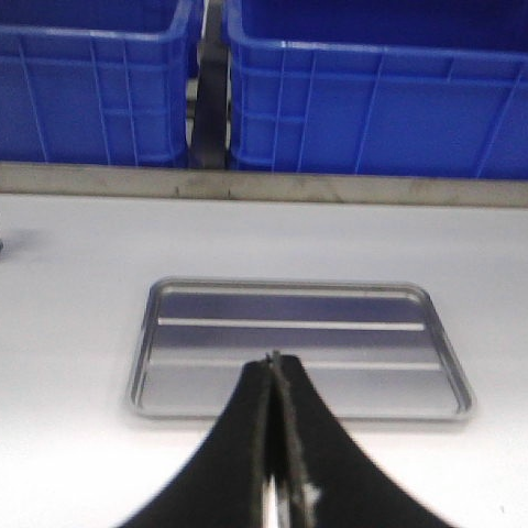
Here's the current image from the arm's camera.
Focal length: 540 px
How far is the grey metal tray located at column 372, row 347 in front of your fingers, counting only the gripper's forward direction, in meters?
0.273 meters
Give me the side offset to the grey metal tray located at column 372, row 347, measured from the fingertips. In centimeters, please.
8.0 centimeters to the right
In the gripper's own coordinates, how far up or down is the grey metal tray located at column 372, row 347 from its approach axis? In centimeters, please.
14.7 centimeters down
